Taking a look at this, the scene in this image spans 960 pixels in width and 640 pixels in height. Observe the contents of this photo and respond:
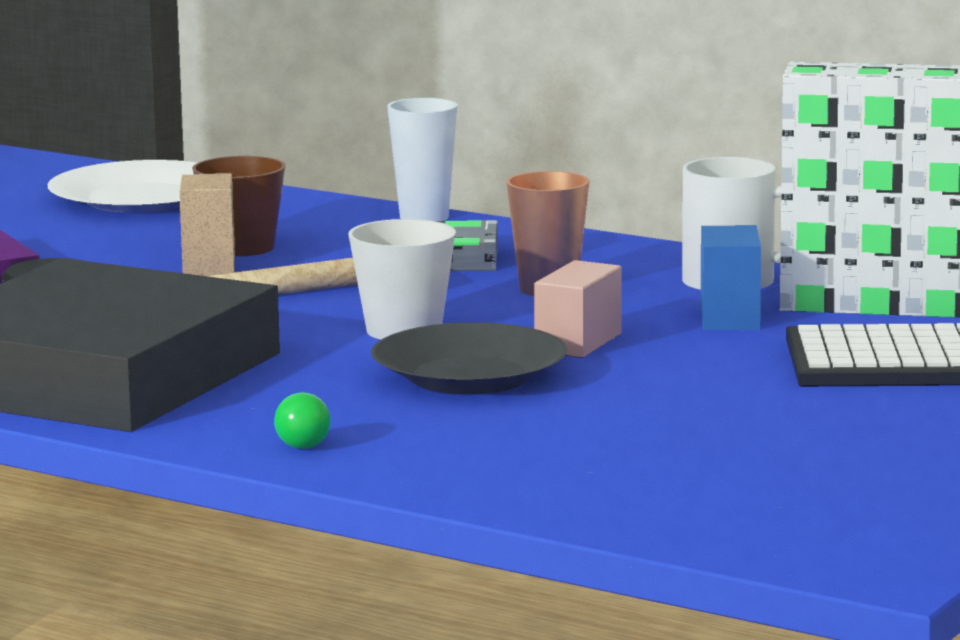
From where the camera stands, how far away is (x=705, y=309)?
2.686m

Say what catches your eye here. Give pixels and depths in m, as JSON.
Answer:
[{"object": "cup", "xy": [402, 273], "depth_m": 2.644}]

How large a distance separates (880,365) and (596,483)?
1.097 feet

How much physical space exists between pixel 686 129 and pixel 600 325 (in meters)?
2.609

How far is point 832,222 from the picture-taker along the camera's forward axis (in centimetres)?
271.3

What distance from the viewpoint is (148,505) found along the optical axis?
4.154 metres

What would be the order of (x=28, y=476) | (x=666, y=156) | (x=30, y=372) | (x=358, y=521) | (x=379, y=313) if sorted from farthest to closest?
(x=666, y=156) > (x=28, y=476) > (x=379, y=313) > (x=30, y=372) > (x=358, y=521)

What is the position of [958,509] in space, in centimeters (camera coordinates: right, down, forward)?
(34.2, 13.6, 225.1)

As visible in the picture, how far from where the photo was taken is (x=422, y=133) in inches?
118.83

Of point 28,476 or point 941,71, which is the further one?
point 28,476

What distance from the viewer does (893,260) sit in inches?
106.80

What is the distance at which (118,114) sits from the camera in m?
4.295

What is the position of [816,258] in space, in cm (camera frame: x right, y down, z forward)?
(29.1, -5.3, 272.5)

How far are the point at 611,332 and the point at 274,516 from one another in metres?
0.446

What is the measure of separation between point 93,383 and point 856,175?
694mm

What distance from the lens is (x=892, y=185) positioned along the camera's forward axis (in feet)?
8.840

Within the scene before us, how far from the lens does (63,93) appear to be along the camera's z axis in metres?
4.338

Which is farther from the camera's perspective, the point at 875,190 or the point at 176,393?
the point at 875,190
